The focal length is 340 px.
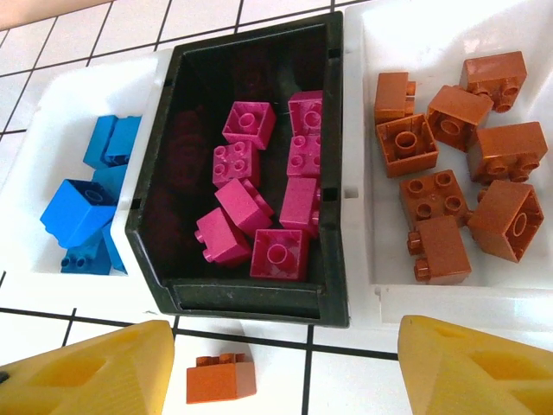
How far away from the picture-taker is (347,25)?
0.198 meters

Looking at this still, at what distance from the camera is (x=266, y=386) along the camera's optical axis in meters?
0.212

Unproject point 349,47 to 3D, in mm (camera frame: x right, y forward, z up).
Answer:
(41, 192, 92)

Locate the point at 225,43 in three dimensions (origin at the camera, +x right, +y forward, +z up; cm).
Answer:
(-3.4, 22.5, 11.1)

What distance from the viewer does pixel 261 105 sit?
0.869 feet

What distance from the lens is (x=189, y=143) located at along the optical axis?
23.7 centimetres

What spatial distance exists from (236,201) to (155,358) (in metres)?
0.154

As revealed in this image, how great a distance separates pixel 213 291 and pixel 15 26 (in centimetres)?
59.5

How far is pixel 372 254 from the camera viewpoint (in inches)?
7.78

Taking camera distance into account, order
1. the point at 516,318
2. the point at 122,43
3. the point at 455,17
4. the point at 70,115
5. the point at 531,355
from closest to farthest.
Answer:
the point at 531,355 → the point at 516,318 → the point at 455,17 → the point at 70,115 → the point at 122,43

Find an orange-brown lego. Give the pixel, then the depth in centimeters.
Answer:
[221, 378], 19.2 centimeters

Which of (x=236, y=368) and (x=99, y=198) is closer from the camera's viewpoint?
(x=236, y=368)

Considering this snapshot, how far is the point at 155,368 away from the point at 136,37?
425mm

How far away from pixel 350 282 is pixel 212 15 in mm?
340

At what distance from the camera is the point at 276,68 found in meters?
0.235

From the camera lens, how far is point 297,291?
182 millimetres

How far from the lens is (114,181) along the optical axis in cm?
27.3

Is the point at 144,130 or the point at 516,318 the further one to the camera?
the point at 144,130
